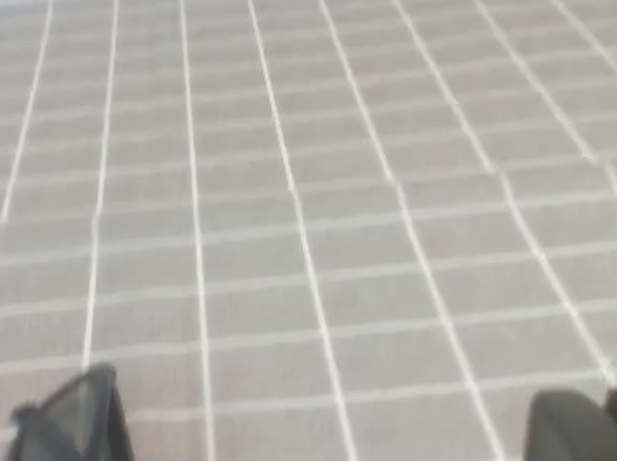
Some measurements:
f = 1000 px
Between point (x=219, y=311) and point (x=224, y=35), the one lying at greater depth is point (x=224, y=35).
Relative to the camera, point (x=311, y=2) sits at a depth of 71.8 cm.
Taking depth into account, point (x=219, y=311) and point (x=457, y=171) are 15.6 cm apart.
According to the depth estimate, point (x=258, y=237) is 47.5 cm from the camera.
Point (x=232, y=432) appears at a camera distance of 36.7 cm.
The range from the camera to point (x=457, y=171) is 51.5 cm.
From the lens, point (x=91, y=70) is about 65.0 cm away.
